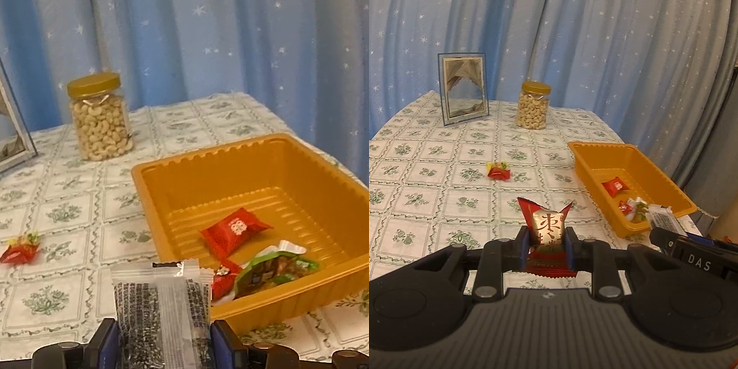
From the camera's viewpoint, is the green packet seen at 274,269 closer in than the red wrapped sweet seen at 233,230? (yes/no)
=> Yes
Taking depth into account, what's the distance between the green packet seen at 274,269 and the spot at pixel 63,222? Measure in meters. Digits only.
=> 0.295
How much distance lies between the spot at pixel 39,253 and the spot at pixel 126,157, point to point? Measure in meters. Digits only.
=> 0.258
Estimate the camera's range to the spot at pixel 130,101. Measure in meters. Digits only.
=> 0.947
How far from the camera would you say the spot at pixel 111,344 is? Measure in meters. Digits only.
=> 0.108
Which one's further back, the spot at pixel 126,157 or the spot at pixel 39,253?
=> spot at pixel 126,157
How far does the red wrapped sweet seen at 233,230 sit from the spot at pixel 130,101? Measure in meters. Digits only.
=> 0.630
